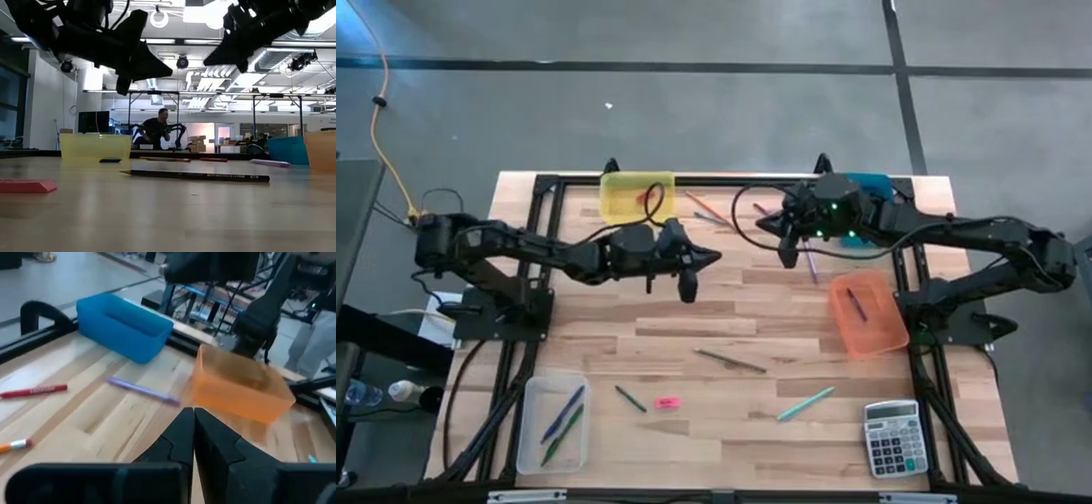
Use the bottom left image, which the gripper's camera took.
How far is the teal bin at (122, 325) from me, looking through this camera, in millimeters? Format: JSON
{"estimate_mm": 441}

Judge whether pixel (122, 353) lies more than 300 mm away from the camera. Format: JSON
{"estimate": true}

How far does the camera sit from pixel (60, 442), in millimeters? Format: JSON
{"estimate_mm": 278}

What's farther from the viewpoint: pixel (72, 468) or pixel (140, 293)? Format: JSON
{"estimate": "pixel (140, 293)"}

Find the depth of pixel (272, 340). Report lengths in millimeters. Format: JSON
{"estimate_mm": 494}

